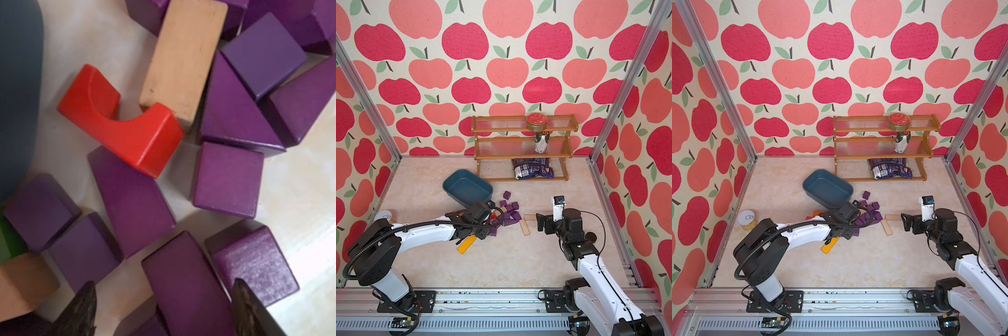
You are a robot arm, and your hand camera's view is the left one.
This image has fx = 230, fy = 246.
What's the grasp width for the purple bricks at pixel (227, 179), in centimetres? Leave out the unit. 3.0
